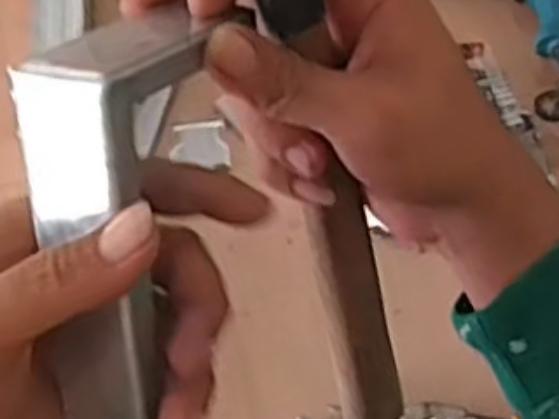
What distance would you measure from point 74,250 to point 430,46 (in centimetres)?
13.9

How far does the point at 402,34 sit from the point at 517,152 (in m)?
0.063

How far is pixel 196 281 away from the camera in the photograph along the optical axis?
0.342 metres

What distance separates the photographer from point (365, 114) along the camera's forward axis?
12.90 inches

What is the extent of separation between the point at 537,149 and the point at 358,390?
41.2 centimetres

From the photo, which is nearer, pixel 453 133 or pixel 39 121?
pixel 39 121

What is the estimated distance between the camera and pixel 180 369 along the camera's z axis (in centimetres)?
33.1

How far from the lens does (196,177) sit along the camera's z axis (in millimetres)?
336

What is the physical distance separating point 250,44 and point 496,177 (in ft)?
0.334

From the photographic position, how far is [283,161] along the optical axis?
0.369 metres

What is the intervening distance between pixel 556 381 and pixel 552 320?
23 millimetres

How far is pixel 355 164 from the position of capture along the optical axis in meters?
0.344

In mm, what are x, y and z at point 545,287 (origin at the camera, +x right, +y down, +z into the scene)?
(98, 29, 362)

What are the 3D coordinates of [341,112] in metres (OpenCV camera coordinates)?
(0.021, -0.032, 0.329)

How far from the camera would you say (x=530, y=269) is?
36.5cm

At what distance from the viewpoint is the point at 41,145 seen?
12.45 inches

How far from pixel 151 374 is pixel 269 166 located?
0.293ft

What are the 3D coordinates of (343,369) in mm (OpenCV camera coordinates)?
(30, 74, 466)

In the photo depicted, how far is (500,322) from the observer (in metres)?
0.372
